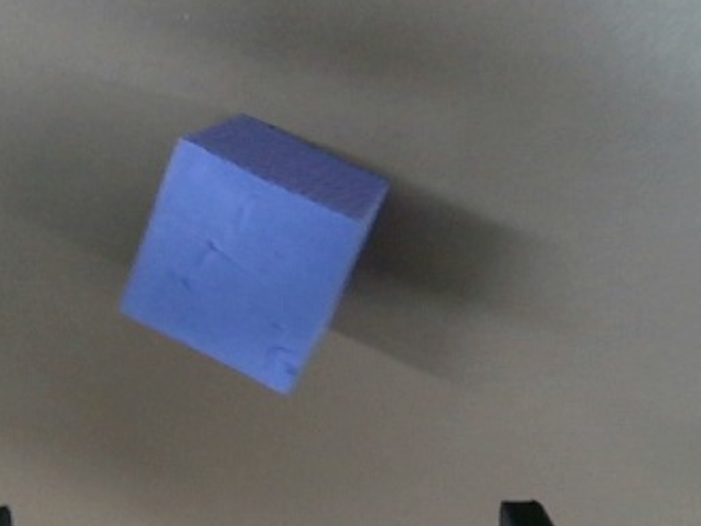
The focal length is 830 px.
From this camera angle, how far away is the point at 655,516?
310mm

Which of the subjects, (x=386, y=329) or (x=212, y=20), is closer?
(x=212, y=20)

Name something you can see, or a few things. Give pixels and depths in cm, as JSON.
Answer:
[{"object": "purple cube", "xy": [254, 250], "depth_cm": 24.8}]

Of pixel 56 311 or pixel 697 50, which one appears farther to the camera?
pixel 56 311

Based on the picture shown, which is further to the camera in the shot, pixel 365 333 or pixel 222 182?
pixel 365 333

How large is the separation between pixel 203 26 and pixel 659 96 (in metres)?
0.156

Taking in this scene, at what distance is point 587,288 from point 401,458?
98mm

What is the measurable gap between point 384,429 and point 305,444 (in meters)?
0.033

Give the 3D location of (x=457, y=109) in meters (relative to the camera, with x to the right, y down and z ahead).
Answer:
(0.036, -0.052, 0.279)

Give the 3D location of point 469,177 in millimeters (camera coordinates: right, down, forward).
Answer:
(41, -30, 286)

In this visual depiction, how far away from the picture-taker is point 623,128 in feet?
0.887

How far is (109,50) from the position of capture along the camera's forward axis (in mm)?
298

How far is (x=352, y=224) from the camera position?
241 millimetres

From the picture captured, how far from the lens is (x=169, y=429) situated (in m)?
0.344

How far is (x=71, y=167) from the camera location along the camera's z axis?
316mm

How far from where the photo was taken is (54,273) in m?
0.332

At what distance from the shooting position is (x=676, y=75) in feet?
0.859

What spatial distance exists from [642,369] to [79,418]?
0.227 meters
